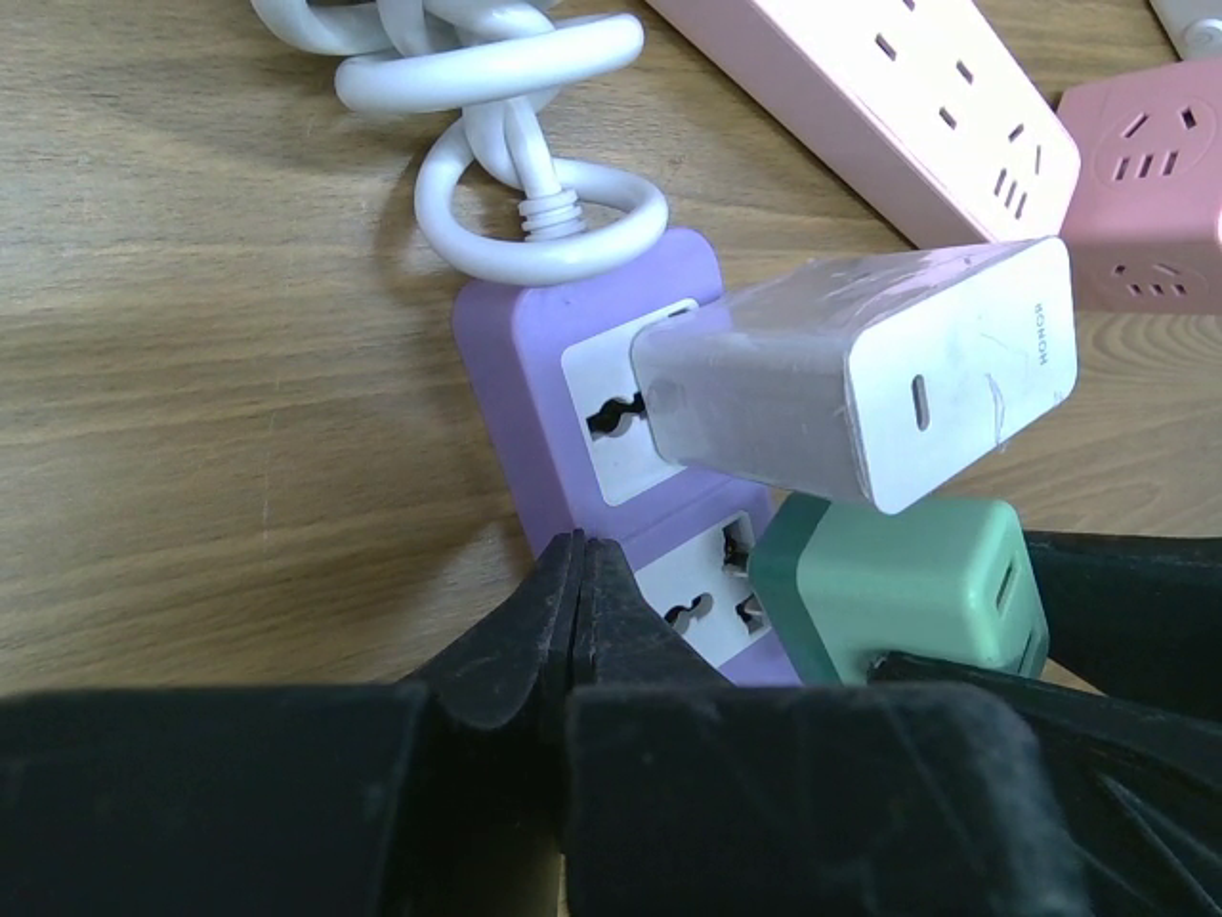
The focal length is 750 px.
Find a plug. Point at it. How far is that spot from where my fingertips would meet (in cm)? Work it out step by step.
Where the fingertips would meet: pixel (587, 550), depth ~ 14.9 cm
Plug: pixel (860, 583), depth ~ 12.9 cm
Ahead = object depth - fingertip depth = 12.9 - 14.9 = -2.0 cm
Right of the fingertips ~ 4.8 cm
Down from the fingertips ~ 0.4 cm
Total distance = sqrt(ahead**2 + right**2 + down**2) = sqrt((-2.0)**2 + 4.8**2 + 0.4**2) = 5.2 cm
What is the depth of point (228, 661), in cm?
14.6
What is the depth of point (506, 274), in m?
0.130
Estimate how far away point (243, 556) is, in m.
0.145
